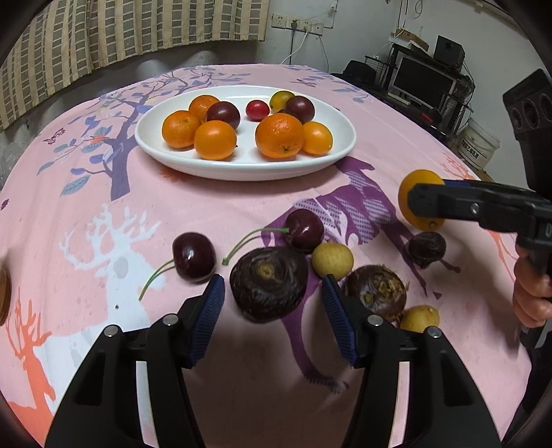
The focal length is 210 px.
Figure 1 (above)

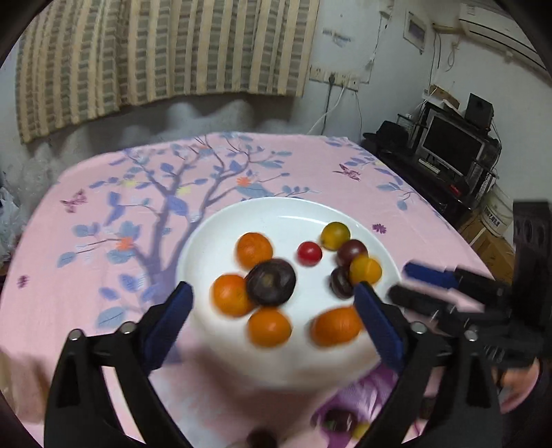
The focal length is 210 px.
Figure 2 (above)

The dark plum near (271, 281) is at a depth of 6.8 inches.
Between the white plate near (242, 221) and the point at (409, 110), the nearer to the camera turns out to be the white plate near (242, 221).
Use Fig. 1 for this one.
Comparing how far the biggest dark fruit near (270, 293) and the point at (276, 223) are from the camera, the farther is the point at (276, 223).
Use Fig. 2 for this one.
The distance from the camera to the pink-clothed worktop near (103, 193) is 11.9 inches.
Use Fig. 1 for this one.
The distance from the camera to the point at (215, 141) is 6.3 inches.
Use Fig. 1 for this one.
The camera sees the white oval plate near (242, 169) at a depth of 5.5 inches.
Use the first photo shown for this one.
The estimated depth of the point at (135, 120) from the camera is 9.9 inches.
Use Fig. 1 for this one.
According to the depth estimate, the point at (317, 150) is 7.6 inches from the camera.
